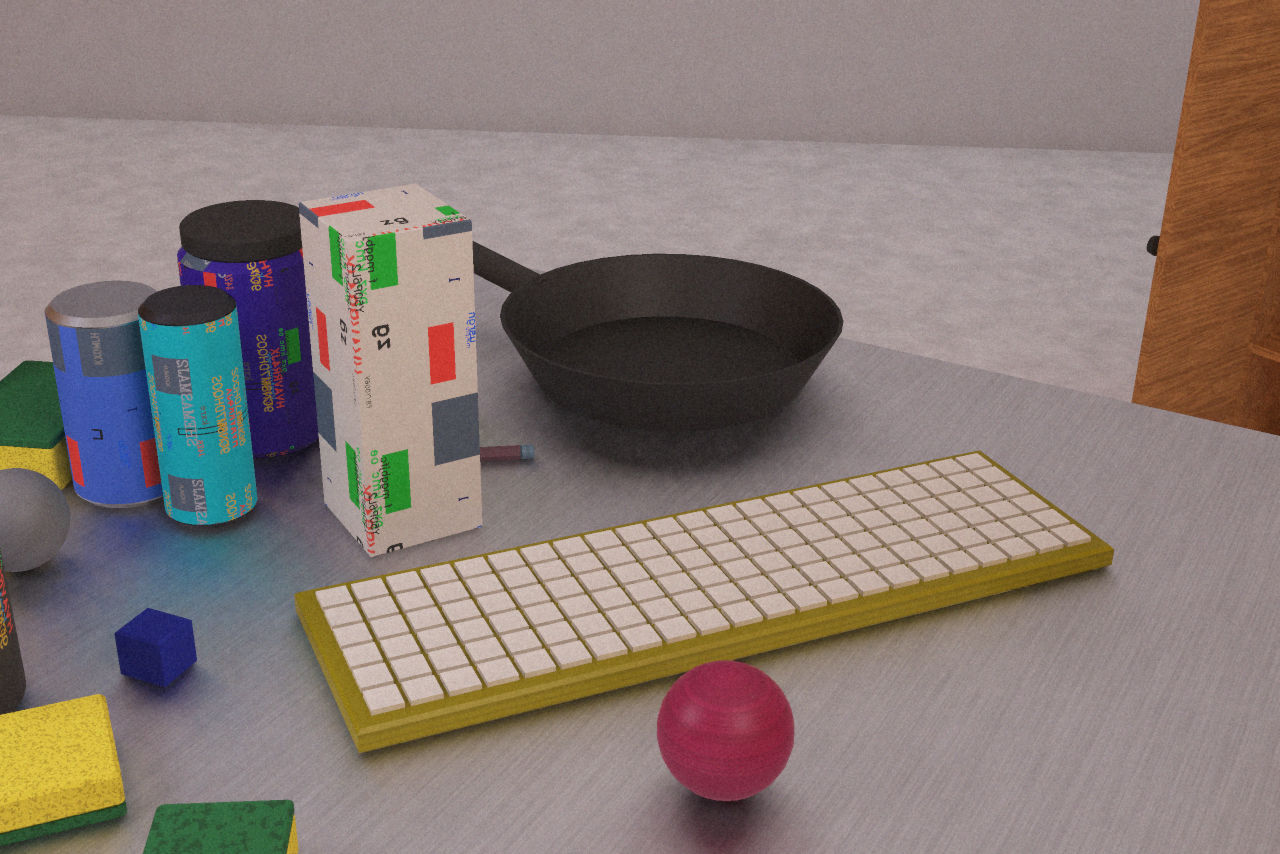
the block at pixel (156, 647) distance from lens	76 centimeters
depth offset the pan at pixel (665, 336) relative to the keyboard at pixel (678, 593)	34 centimeters
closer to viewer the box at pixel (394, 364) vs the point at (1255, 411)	the box at pixel (394, 364)
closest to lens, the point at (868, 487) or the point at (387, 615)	the point at (387, 615)
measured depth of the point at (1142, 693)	78 centimeters
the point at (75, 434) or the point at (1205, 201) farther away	the point at (1205, 201)
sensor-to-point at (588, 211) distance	340 centimeters
